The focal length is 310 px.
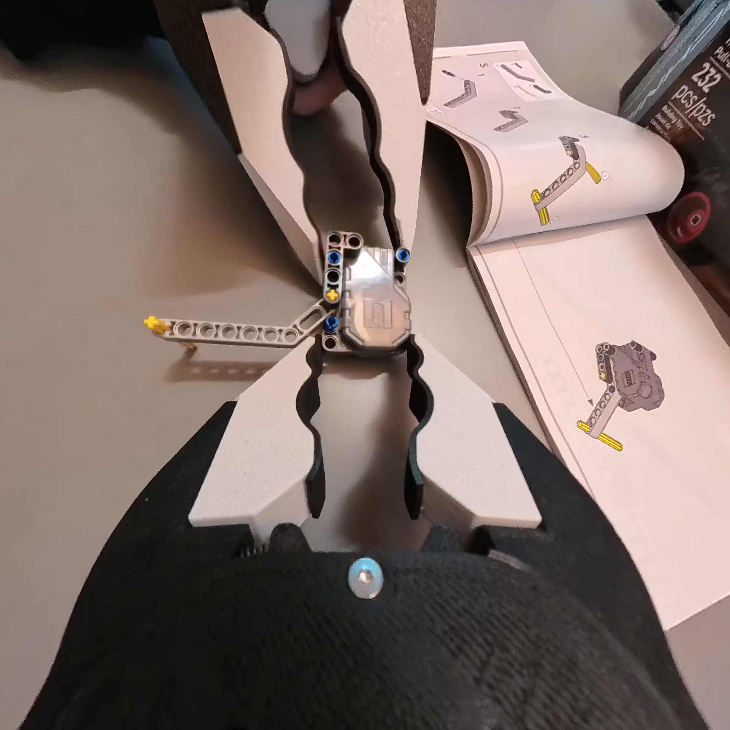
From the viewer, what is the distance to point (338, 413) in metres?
0.147

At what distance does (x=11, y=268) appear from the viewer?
0.152 m

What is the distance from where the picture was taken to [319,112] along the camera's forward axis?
204mm

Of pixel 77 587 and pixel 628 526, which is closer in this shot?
pixel 77 587

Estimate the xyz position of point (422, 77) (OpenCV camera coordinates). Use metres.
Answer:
(0.023, -0.114, 0.122)

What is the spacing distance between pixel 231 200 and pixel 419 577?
20.1 cm

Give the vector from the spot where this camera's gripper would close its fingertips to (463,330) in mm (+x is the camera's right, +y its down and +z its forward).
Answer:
(54, -4, 14)

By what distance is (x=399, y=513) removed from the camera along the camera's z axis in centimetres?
13.7

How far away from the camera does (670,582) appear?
5.41 inches

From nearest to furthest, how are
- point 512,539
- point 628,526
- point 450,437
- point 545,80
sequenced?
point 512,539, point 450,437, point 628,526, point 545,80

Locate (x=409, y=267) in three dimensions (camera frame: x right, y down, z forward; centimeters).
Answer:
(2.6, -5.6, 17.5)

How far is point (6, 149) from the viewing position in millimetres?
171

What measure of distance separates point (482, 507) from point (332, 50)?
0.672ft

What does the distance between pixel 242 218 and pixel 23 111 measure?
0.147m

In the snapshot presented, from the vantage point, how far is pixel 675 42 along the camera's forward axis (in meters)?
0.195

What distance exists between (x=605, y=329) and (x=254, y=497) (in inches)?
7.81

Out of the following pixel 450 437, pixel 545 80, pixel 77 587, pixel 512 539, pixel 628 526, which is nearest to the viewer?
pixel 512 539

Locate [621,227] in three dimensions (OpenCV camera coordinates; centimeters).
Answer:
(16.3, -8.7, 19.5)

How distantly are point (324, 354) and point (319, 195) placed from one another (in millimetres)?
100

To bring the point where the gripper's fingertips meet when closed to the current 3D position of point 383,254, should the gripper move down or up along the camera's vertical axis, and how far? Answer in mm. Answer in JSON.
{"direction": "up", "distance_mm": 35}

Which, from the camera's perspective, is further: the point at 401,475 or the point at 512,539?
the point at 401,475

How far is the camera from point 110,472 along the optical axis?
0.131 m

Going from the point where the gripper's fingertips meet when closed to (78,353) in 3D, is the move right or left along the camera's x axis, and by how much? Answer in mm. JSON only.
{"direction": "left", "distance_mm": 135}

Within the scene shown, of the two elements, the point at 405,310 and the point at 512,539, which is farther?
the point at 405,310

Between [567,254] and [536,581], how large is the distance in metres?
0.194

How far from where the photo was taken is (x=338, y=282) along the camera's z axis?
12.4 cm

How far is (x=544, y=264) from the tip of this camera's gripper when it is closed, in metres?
0.119
